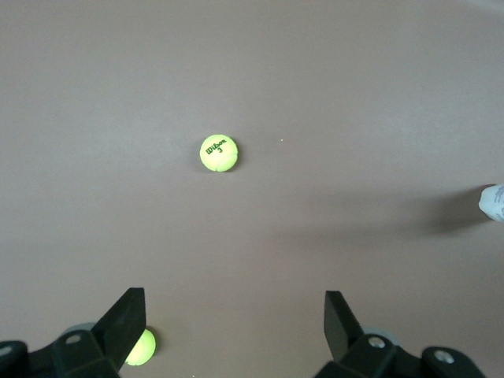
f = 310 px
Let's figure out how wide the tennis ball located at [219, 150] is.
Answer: Approximately 2.6 in.
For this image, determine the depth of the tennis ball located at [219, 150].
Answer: Somewhere near 21.3 in.
